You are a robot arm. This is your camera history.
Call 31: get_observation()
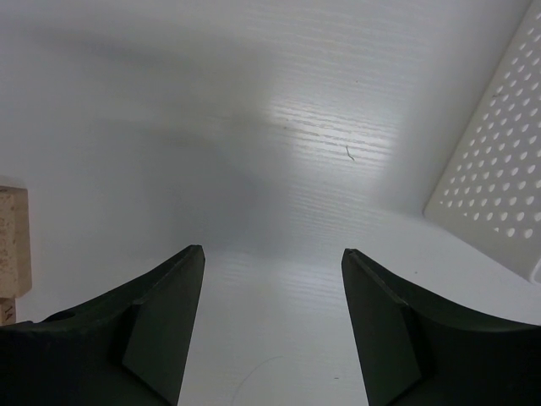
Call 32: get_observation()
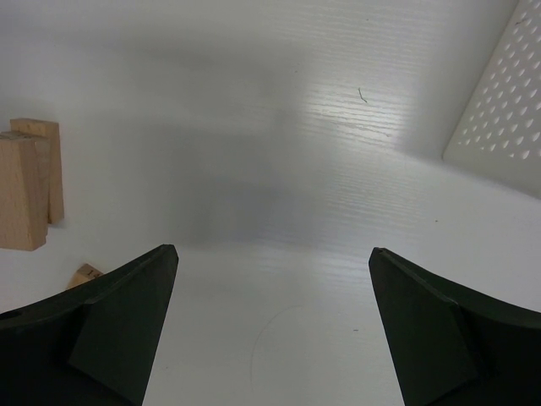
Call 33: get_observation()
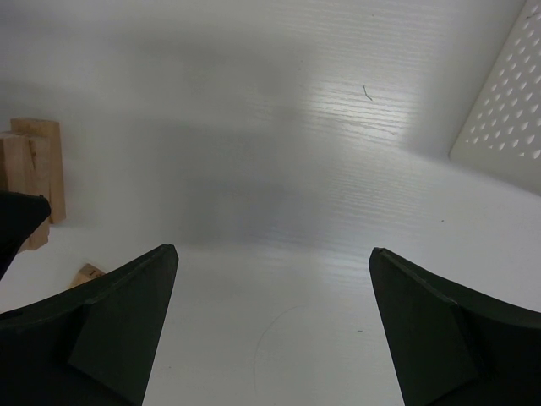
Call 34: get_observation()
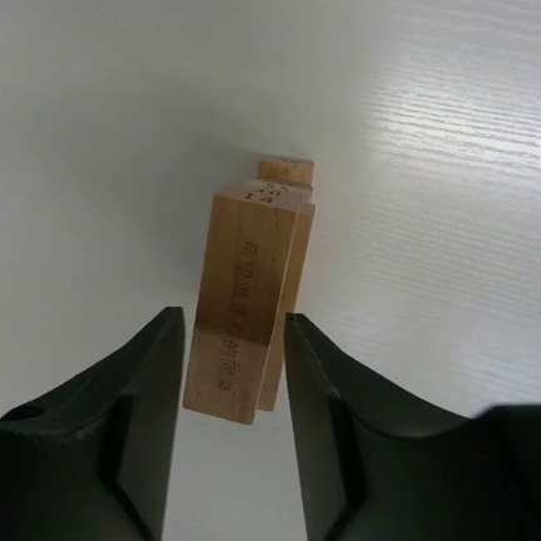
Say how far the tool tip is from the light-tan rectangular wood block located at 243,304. 0.6 centimetres.
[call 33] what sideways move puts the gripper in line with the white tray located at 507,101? Right: 13.5 centimetres.
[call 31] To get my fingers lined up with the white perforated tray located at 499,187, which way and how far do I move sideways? Right: 12.8 centimetres.
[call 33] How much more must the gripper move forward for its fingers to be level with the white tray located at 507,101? 8.5 centimetres.
